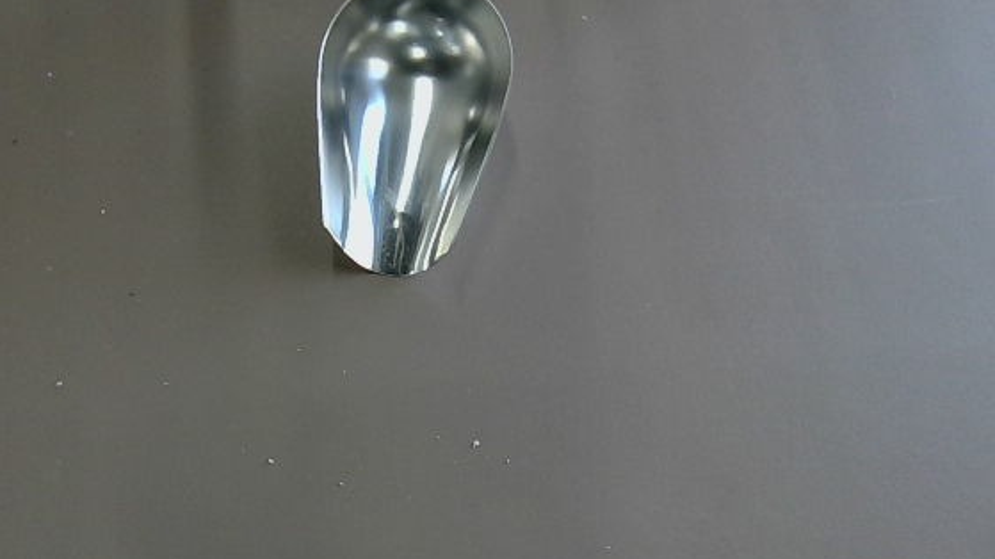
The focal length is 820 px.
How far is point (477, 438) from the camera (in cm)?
40.8
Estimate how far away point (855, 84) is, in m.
0.442
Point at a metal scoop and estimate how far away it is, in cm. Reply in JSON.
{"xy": [406, 116], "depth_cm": 42.4}
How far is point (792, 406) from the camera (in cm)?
40.5
